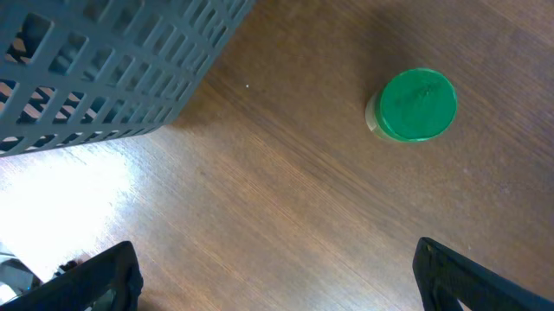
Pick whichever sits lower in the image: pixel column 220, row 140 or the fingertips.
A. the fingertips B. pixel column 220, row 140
A

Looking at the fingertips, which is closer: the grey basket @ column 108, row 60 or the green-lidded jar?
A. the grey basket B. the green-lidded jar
A

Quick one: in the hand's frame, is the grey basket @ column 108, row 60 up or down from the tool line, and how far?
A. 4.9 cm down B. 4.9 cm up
B

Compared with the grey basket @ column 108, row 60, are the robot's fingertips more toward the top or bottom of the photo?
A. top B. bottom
B

